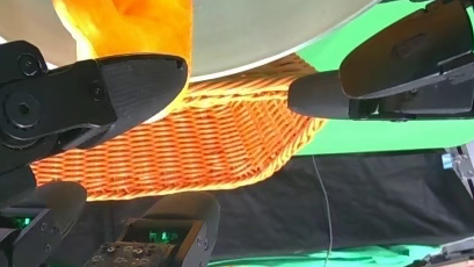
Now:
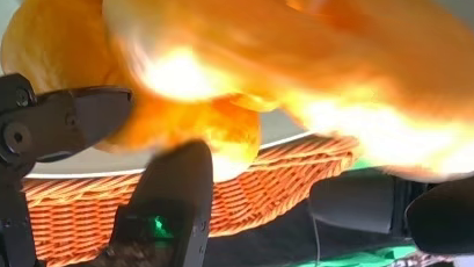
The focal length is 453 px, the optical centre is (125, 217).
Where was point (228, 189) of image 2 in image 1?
[230, 145]
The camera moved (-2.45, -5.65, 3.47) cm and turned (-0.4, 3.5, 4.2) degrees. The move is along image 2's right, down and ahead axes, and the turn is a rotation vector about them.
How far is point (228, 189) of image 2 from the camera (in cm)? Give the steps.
In image 1: (230, 145)
Lens distortion: small
With the camera's turn undone = (230, 145) rotated by (0.4, -3.5, -4.2) degrees = (196, 136)
Parallax in y = 136 - 189 = -53 px
Pixels from centre = 136 - 217 = -81 px
Depth = (focal length · move down - pixels from centre · move ahead) / parallax = (453 · (-5.65) - (-81) · 3.47) / (-53) = (-2559.45 - (-281.07)) / (-53) = -2278.38 / (-53) = 43.0 cm
